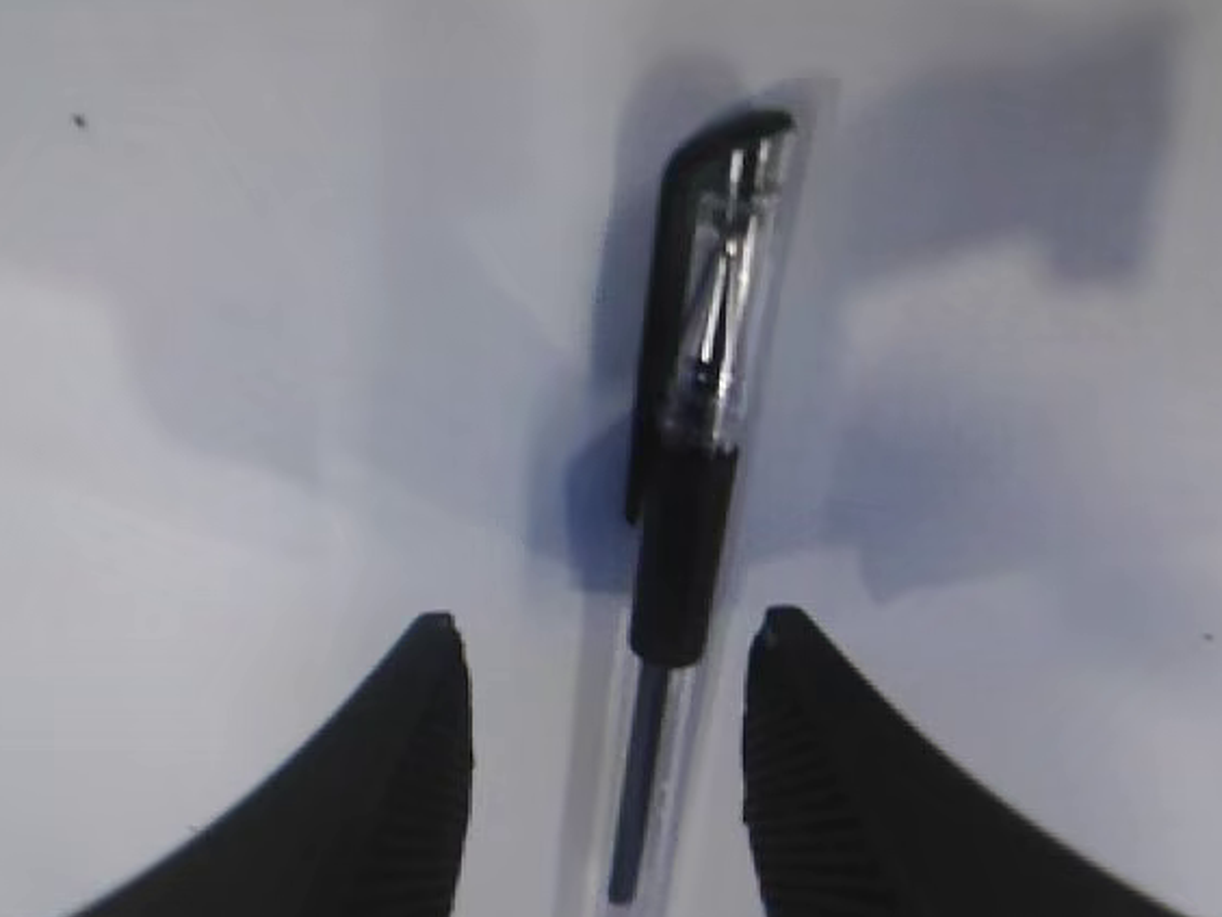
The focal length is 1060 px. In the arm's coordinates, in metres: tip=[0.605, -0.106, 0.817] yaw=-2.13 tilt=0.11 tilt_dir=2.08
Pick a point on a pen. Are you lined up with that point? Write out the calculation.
Pen: pixel (722, 183)
Spot straight below the gripper: (608, 538)
Gap right in the image ≈ 0.011 m
Gap up in the image ≈ 0.048 m
Image right, in the arm's axes = (cos(yaw), sin(yaw)) = (cos(-2.13), sin(-2.13)) = (-0.531, -0.848)
Image up, in the arm's axes = (-sin(yaw), cos(yaw)) = (0.848, -0.531)
Move = gap right × image right + gap up × image up = 0.011 × (-0.531, -0.848) + 0.048 × (0.848, -0.531) = (0.035, -0.035) m
Goal = tip + move = (0.605, -0.106) + (0.035, -0.035) = (0.640, -0.141) m
Distance to move = √(0.035² + (-0.035)²) = 0.049 m
Lined up (within 0.02 m)? 0.049 ≥ 0.02, so no
